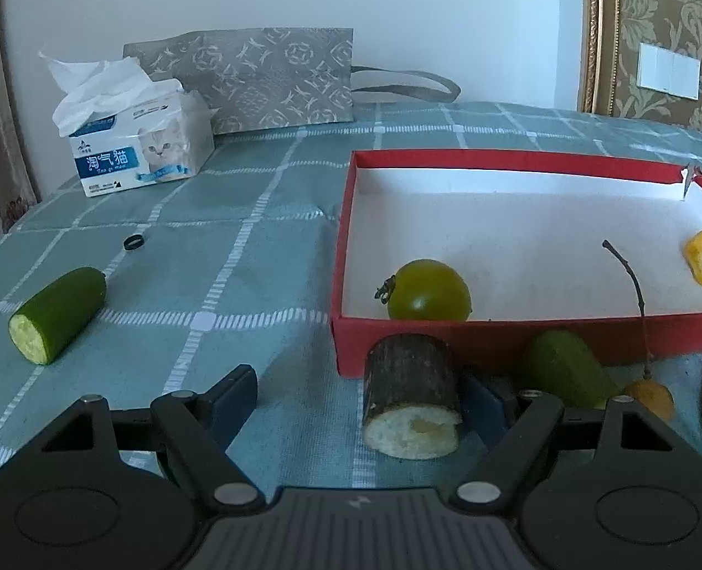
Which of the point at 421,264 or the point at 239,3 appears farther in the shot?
the point at 239,3

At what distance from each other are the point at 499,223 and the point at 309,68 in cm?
30.7

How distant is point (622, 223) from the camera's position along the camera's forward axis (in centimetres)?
25.8

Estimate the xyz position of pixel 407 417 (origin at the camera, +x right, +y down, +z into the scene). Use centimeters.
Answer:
(1.7, 4.1, 12.3)

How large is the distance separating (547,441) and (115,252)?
0.29 meters

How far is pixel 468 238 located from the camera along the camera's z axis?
25.0 cm

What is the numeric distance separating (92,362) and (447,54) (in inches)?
28.94

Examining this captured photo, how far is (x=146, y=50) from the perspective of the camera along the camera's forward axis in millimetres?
400

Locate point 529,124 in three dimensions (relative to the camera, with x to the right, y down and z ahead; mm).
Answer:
(229, -205, 469)

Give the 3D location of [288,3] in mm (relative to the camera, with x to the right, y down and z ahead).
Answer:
(-116, -503, 614)

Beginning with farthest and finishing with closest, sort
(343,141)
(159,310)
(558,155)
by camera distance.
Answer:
(343,141) > (558,155) > (159,310)

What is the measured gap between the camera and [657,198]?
0.947 ft

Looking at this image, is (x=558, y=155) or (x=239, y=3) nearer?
(x=558, y=155)

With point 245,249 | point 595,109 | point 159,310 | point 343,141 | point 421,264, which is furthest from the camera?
point 595,109

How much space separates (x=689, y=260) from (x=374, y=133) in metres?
0.34

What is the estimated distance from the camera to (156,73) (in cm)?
40.1

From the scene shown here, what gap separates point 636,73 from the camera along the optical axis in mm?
560

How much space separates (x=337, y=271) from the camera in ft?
0.57

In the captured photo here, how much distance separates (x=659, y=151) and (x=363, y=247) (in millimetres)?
456

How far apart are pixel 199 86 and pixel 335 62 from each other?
16.2 cm

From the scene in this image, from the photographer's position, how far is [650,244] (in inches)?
9.29

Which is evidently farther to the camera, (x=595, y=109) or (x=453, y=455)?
(x=595, y=109)

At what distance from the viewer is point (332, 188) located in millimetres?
321
